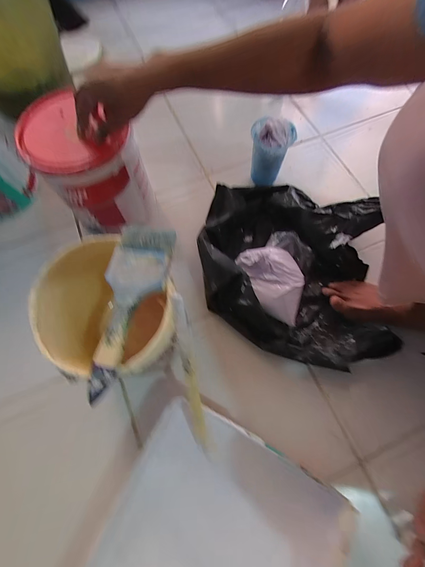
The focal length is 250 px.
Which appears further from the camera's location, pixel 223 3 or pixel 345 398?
pixel 223 3

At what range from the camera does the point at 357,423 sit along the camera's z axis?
17.01 inches

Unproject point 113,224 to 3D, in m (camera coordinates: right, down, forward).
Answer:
(-0.201, -0.120, 0.516)

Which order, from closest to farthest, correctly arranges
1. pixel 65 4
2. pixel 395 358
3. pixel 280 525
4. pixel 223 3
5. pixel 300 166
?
pixel 280 525
pixel 395 358
pixel 300 166
pixel 65 4
pixel 223 3

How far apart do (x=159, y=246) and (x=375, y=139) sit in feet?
2.280

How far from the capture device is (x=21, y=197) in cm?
56.4

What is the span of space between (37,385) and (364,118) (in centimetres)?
97.7

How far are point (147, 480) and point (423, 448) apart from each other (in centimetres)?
44.1

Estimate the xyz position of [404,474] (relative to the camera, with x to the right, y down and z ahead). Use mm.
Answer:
(298, 297, 395)

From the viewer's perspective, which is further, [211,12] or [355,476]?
[211,12]

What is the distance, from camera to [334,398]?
448mm

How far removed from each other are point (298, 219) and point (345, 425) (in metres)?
0.376

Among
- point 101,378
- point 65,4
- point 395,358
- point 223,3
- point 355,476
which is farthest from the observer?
point 223,3

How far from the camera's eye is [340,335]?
0.468m

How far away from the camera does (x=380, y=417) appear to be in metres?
0.432

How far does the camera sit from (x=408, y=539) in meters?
0.371

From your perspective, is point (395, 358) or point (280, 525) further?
point (395, 358)

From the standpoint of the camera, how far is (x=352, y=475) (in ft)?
1.308

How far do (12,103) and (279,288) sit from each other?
81.1 centimetres

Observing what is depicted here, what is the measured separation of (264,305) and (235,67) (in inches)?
14.11

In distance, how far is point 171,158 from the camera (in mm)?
623

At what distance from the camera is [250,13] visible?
3.019 feet

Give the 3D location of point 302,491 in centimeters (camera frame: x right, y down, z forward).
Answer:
(12.9, 30.0, 36.7)
